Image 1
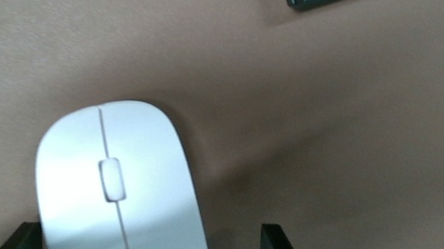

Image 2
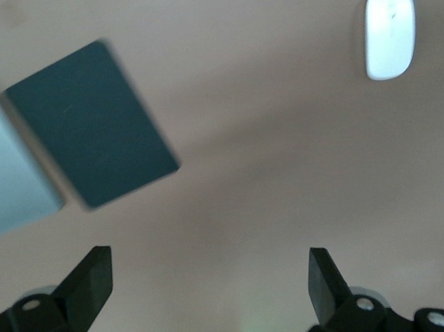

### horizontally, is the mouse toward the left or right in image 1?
left

